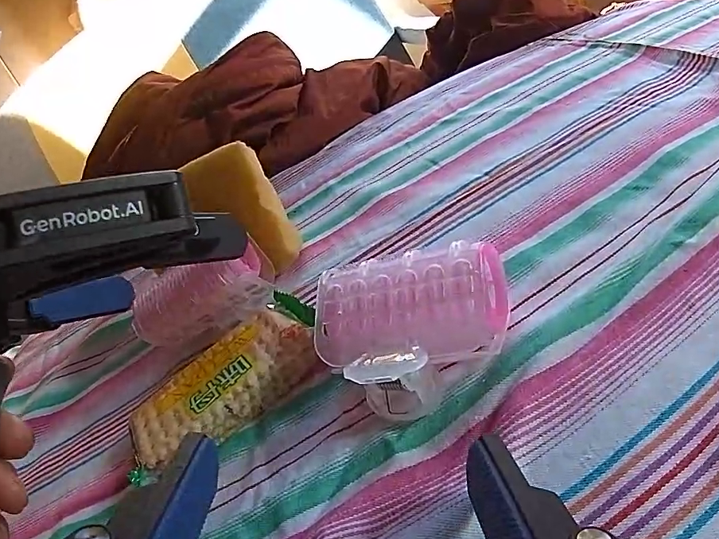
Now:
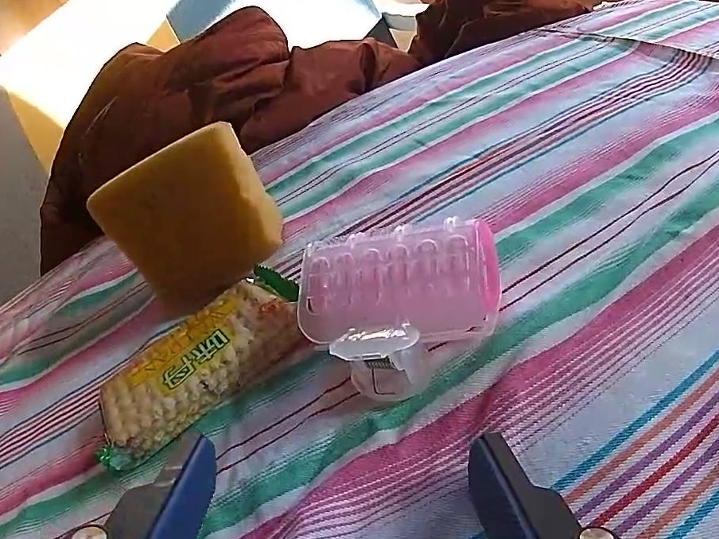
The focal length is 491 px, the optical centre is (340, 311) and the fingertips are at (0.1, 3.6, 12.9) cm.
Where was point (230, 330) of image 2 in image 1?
[252, 356]
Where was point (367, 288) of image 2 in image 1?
[378, 313]
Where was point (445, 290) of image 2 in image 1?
[452, 313]
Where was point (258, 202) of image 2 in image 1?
[279, 225]
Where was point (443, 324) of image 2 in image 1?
[450, 346]
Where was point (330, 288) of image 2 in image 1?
[344, 313]
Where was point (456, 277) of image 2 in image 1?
[462, 299]
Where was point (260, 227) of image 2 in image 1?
[279, 253]
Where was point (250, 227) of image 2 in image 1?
[269, 254]
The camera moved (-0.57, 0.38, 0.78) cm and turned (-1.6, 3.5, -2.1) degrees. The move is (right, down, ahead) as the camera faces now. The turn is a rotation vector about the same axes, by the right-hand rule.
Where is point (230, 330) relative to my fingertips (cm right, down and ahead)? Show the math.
Match in image 1: (252, 356)
Lens distortion: small
Corrected for the turn = (252, 356) rotated by (1.6, -3.5, 2.1) degrees = (220, 339)
Disparity in x = 220 - 230 = -10 px
Pixels from centre = 220 - 340 = -120 px
Depth = (focal length · move right - pixels from centre · move ahead) / disparity = (491 · (-0.57) - (-120) · 0.78) / (-10) = (-279.87 - (-93.6)) / (-10) = -186.27 / (-10) = 18.6 cm
Right of the camera = (x - centre x) · depth / focal length = (230 - 340) · 18.6 / 491 = -4.2 cm
Down from the camera = (y - centre y) · depth / focal length = (330 - 311) · 18.6 / 491 = 0.7 cm
Offset = (right, down, depth) - fingertips = (-4.2, 0.7, 18.6) - (0.1, 3.6, 12.9) = (-4.3, -2.9, 5.7) cm
Between the fingers? no
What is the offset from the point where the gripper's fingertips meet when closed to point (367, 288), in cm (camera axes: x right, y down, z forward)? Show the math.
Match in image 1: (378, 313)
Lens distortion: small
Corrected for the turn = (378, 313) rotated by (1.6, -3.5, 2.1) degrees = (348, 300)
Disparity in x = 348 - 367 = -19 px
Pixels from centre = 348 - 340 = 8 px
Depth = (focal length · move right - pixels from centre · move ahead) / disparity = (491 · (-0.57) - 8 · 0.78) / (-19) = (-279.87 - 6.24) / (-19) = -286.11 / (-19) = 15.1 cm
Right of the camera = (x - centre x) · depth / focal length = (367 - 340) · 15.1 / 491 = 0.8 cm
Down from the camera = (y - centre y) · depth / focal length = (288 - 311) · 15.1 / 491 = -0.7 cm
Offset = (right, down, depth) - fingertips = (0.8, -0.7, 15.1) - (0.1, 3.6, 12.9) = (0.7, -4.3, 2.2) cm
Between the fingers? no
